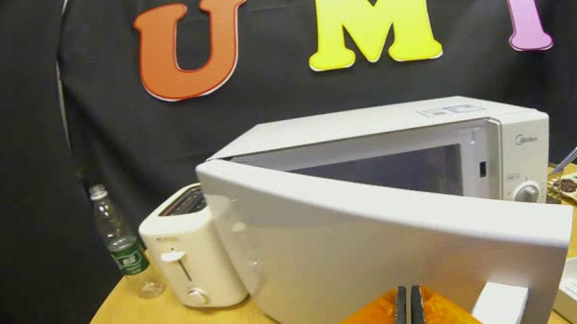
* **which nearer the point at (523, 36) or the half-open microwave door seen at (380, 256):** The half-open microwave door seen at (380, 256).
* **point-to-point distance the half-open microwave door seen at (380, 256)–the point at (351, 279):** 3.8 cm.
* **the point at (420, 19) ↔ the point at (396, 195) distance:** 72.7 cm.
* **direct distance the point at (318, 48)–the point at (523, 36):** 58.7 cm.
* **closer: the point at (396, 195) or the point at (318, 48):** The point at (396, 195).
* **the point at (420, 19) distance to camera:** 67.0 cm.
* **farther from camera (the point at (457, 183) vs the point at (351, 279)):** The point at (457, 183).
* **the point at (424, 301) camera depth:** 11.3 cm.
